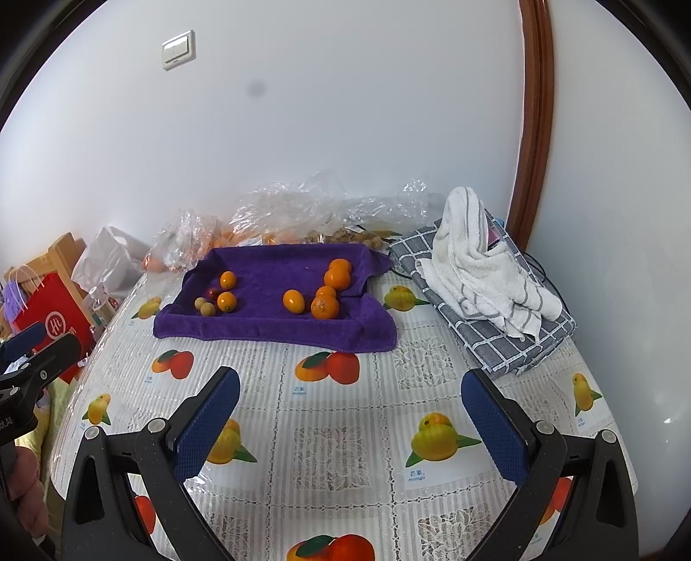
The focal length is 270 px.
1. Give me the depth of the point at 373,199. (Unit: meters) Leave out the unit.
0.473
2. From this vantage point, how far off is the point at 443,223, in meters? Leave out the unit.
0.488
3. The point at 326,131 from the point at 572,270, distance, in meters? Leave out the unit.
0.600
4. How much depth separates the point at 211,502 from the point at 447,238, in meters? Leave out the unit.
0.288
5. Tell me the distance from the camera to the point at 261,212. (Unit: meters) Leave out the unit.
0.527
